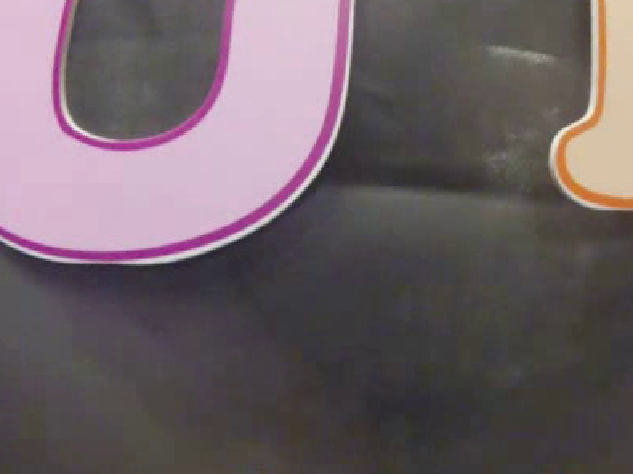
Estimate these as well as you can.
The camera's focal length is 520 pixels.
Q1. What is the distance between the camera and the spot at pixel (430, 346), in inches? Round it. Tell me briefly.
A1. 11 inches from the camera.

Q2. How far from the camera would you say the spot at pixel (151, 80) is, in inches? Round it. Tell me briefly.
A2. Roughly 11 inches from the viewpoint.

Q3. How far does the camera sit from the booth wall located at (407, 337), in inches? Round it. Answer in a sentence.
A3. It's about 11 inches away.

Q4. How much is the distance from the booth wall located at (407, 337) to the spot at pixel (151, 80), in inches? Round it. Tell me briefly.
A4. Just about 8 inches.

Q5. Check whether the distance from the camera to the spot at pixel (412, 47) is below 20 inches.
A5. yes

Q6. Quick check: how far is the spot at pixel (430, 346) from the spot at pixel (282, 170), in inches? Round it. Tell me briefly.
A6. 5 inches

Q7. The spot at pixel (183, 359) is how far from the camera, in inches? Round it. Tell me briefly.
A7. Approximately 11 inches.

